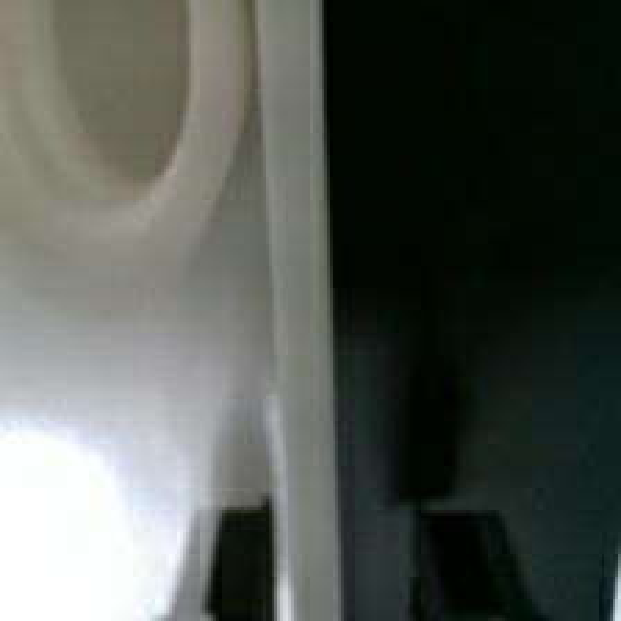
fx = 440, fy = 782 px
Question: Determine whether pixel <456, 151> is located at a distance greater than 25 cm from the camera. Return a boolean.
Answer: false

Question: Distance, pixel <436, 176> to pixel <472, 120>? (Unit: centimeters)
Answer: 1.0 cm

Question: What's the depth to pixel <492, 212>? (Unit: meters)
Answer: 0.105 m

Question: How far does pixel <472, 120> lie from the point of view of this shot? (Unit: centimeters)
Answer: 10.0 cm

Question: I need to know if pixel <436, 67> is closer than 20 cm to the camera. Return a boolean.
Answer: true

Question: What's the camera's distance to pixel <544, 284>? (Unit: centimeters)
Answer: 10.8 cm

